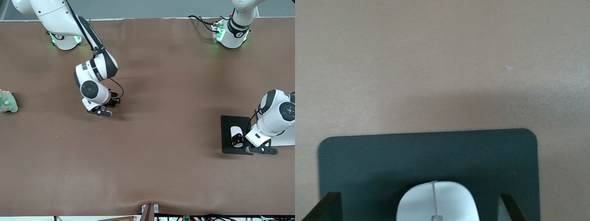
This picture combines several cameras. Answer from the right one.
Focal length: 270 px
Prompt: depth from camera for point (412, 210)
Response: That's 18.0 cm.

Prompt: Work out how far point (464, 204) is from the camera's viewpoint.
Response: I'd estimate 18.3 cm.

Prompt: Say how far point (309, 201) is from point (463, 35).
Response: Close to 16.9 cm.

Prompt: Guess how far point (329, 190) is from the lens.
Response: Somewhere near 19.4 cm.

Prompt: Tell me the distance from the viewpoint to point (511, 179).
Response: I'd estimate 20.2 cm.

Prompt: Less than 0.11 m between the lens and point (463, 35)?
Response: No.

